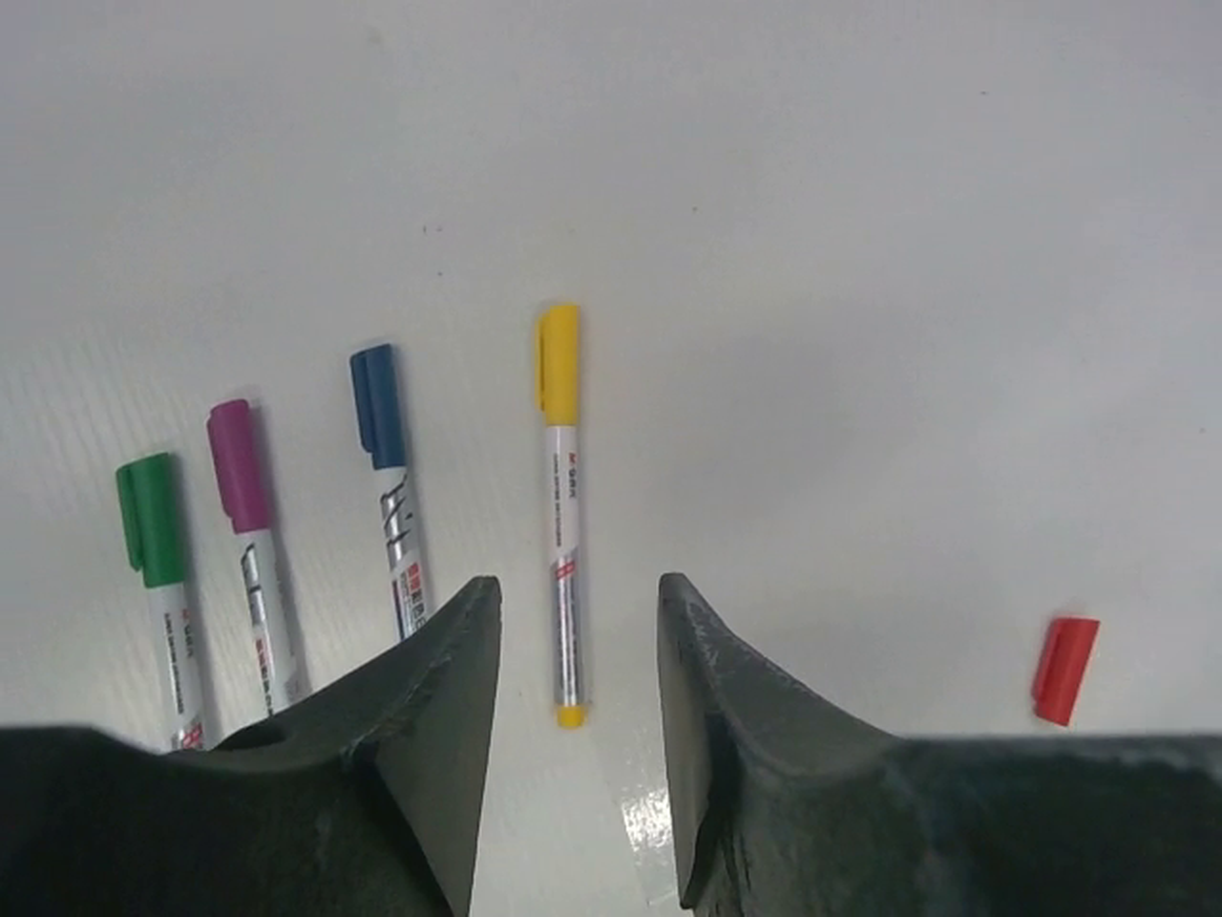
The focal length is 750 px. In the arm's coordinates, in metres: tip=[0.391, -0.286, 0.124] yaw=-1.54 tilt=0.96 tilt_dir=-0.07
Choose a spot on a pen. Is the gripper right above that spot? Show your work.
Pen: at (146, 482)
Going straight down, the gripper lands at: (546, 574)
Offset right in the picture: about -0.124 m
Offset up in the picture: about 0.028 m
Picture right, in the arm's axes = (cos(yaw), sin(yaw)) = (cos(-1.54), sin(-1.54)) = (0.031, -1.000)
Picture up, in the arm's axes = (-sin(yaw), cos(yaw)) = (1.000, 0.031)
Move = offset right * picture right + offset up * picture up = -0.124 * (0.031, -1.000) + 0.028 * (1.000, 0.031) = (0.024, 0.125) m
New position = tip + move = (0.391, -0.286) + (0.024, 0.125) = (0.415, -0.161) m
Length of the move = sqrt(0.024^2 + 0.125^2) = 0.127 m
Lined up (within 0.02 m)? 0.127 >= 0.02, so no
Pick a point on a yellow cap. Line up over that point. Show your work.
Yellow cap: at (558, 333)
Going straight down, the gripper lands at: (546, 574)
Offset right in the picture: about 0.002 m
Offset up in the picture: about 0.081 m
Picture right, in the arm's axes = (cos(yaw), sin(yaw)) = (cos(-1.54), sin(-1.54)) = (0.031, -1.000)
Picture up, in the arm's axes = (-sin(yaw), cos(yaw)) = (1.000, 0.031)
Move = offset right * picture right + offset up * picture up = 0.002 * (0.031, -1.000) + 0.081 * (1.000, 0.031) = (0.081, 0.001) m
New position = tip + move = (0.391, -0.286) + (0.081, 0.001) = (0.472, -0.285) m
Length of the move = sqrt(0.081^2 + 0.001^2) = 0.081 m
Lined up before the move (within 0.02 m)? 0.081 >= 0.02, so no
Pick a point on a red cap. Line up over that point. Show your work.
Red cap: at (1072, 635)
Going straight down, the gripper lands at: (546, 574)
Offset right in the picture: about 0.197 m
Offset up in the picture: about -0.023 m
Picture right, in the arm's axes = (cos(yaw), sin(yaw)) = (cos(-1.54), sin(-1.54)) = (0.031, -1.000)
Picture up, in the arm's axes = (-sin(yaw), cos(yaw)) = (1.000, 0.031)
Move = offset right * picture right + offset up * picture up = 0.197 * (0.031, -1.000) + (-0.023) * (1.000, 0.031) = (-0.017, -0.198) m
New position = tip + move = (0.391, -0.286) + (-0.017, -0.198) = (0.374, -0.484) m
Length of the move = sqrt((-0.017)^2 + (-0.198)^2) = 0.199 m
Lined up before the move (within 0.02 m)? 0.199 >= 0.02, so no
